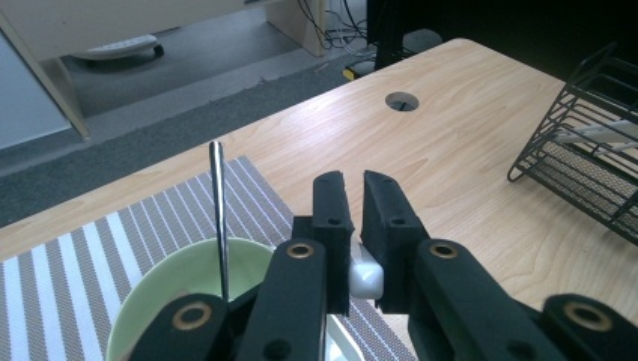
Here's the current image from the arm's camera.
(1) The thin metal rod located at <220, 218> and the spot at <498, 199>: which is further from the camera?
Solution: I think the spot at <498, 199>.
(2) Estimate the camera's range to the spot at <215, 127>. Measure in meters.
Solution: Its depth is about 1.369 meters.
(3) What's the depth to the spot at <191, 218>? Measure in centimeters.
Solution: I'd say 34.2 centimeters.
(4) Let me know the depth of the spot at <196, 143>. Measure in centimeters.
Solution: The camera is 129.8 centimeters from the spot at <196, 143>.
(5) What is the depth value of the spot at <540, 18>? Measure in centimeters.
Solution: I'd say 114.9 centimeters.
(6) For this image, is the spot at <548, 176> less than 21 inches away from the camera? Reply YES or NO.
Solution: YES
